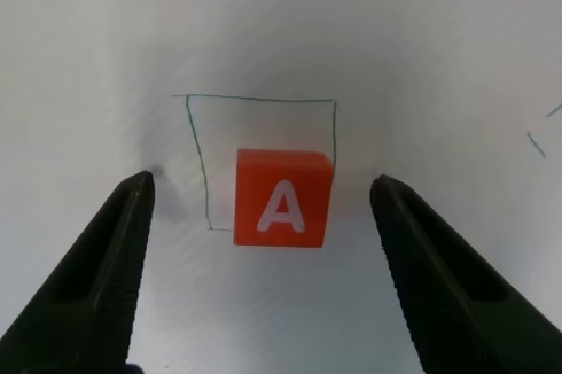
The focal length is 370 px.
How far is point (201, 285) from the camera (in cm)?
14.6
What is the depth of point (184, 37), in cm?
11.3
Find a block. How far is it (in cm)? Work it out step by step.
Location: (285, 177)
Endpoints: (235, 196), (329, 200)
Span in pixels = sqrt((329 - 235)^2 + (200 - 196)^2) = 94 px
Real span ≈ 2.9 cm
Depth = focal length * real span / span in pixels = 370 * 2.9 / 94 = 11.4 cm
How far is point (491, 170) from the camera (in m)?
0.128
